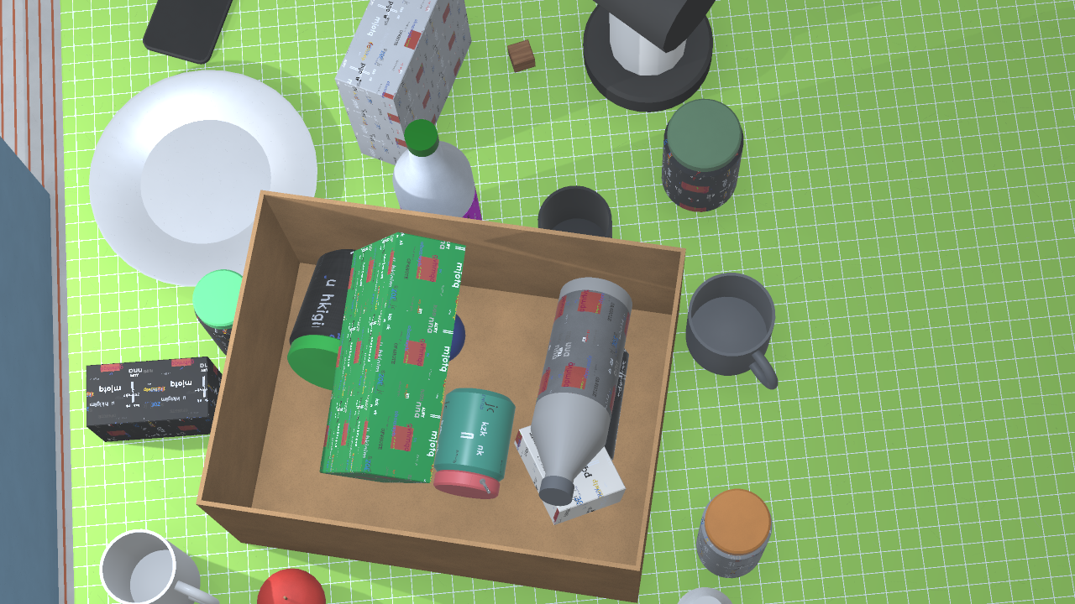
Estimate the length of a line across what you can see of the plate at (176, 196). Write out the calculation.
Actual size ≈ 23.8 cm
Opposite edges: (121, 258), (273, 90)
Apparent size = √((273 − 121)² + (258 − 90)²) = 227 px
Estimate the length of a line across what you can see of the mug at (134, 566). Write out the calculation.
Actual size ≈ 9.9 cm
Opposite edges: (99, 566), (196, 566)
Apparent size = 196 − 99 = 97 px
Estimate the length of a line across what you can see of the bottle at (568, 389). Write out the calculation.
Actual size ≈ 6.9 cm
Opposite edges: (540, 384), (614, 399)
Apparent size = √((614 − 540)² + (399 − 384)²) = 76 px
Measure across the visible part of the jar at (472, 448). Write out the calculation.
Actual size ≈ 10.7 cm
Opposite edges: (464, 496), (483, 389)
Apparent size = √((483 − 464)² + (496 − 389)²) = 109 px
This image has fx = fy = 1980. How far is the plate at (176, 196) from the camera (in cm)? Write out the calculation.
Depth = focal length × actual size / apparent size = 1980 × 23.8 / 227 = 207.6 cm
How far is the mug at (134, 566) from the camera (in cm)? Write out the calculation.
Depth = focal length × actual size / apparent size = 1980 × 9.9 / 97 = 202.1 cm
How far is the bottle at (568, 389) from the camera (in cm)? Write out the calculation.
Depth = focal length × actual size / apparent size = 1980 × 6.9 / 76 = 179.8 cm
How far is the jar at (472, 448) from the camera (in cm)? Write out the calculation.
Depth = focal length × actual size / apparent size = 1980 × 10.7 / 109 = 194.4 cm
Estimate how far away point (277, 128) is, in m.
2.087
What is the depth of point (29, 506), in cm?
279.1
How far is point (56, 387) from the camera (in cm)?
298.4
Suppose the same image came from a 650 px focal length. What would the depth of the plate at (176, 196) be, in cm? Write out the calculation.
Depth = focal length × actual size / apparent size = 650 × 23.8 / 227 = 68.1 cm
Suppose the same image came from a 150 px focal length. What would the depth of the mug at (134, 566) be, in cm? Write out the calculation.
Depth = focal length × actual size / apparent size = 150 × 9.9 / 97 = 15.3 cm
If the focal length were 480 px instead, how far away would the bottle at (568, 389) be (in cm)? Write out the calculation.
Depth = focal length × actual size / apparent size = 480 × 6.9 / 76 = 43.6 cm
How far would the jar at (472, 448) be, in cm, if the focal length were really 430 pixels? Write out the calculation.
Depth = focal length × actual size / apparent size = 430 × 10.7 / 109 = 42.2 cm
